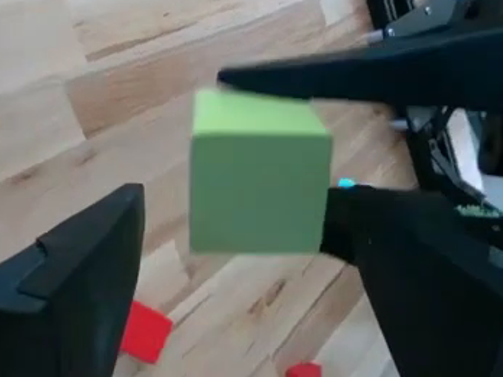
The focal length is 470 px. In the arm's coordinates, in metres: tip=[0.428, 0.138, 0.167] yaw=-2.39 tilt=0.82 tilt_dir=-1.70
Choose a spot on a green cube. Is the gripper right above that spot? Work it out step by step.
Green cube: at (256, 172)
Going straight down, the gripper lands at: (254, 208)
Gap right in the picture ≈ 0.000 m
Gap up in the picture ≈ 0.008 m
Picture right, in the arm's axes = (cos(yaw), sin(yaw)) = (cos(-2.39), sin(-2.39)) = (-0.731, -0.683)
Picture up, in the arm's axes = (-sin(yaw), cos(yaw)) = (0.683, -0.731)
Move = gap right · picture right + gap up · picture up = 0.000 · (-0.731, -0.683) + 0.008 · (0.683, -0.731) = (0.005, -0.006) m
Target = tip + move = (0.428, 0.138) + (0.005, -0.006) = (0.433, 0.132) m
Distance to move = √(0.005² + (-0.006)²) = 0.008 m
Lined up (within 0.02 m)? 0.008 < 0.02, so yes
